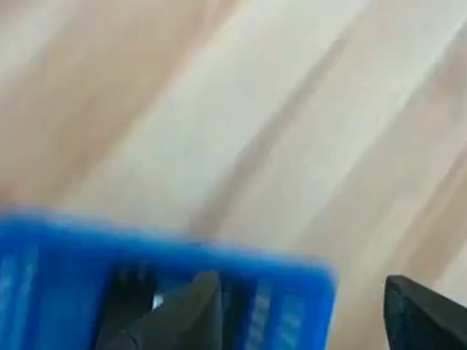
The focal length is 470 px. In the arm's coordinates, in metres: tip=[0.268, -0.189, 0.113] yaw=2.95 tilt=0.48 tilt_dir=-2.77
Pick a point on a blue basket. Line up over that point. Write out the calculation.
Blue basket: pixel (63, 244)
Going straight down, the gripper lands at: (178, 228)
Gap right in the picture ≈ -0.052 m
Gap up in the picture ≈ 0.004 m
Picture right, in the arm's axes = (cos(yaw), sin(yaw)) = (cos(2.95), sin(2.95)) = (-0.982, 0.190)
Picture up, in the arm's axes = (-sin(yaw), cos(yaw)) = (-0.190, -0.982)
Move = gap right * picture right + gap up * picture up = -0.052 * (-0.982, 0.190) + 0.004 * (-0.190, -0.982) = (0.050, -0.014) m
Goal = tip + move = (0.268, -0.189) + (0.050, -0.014) = (0.318, -0.203) m
Length of the move = sqrt(0.050^2 + (-0.014)^2) = 0.052 m
Lined up before moving (within 0.02 m)? 0.052 >= 0.02, so no
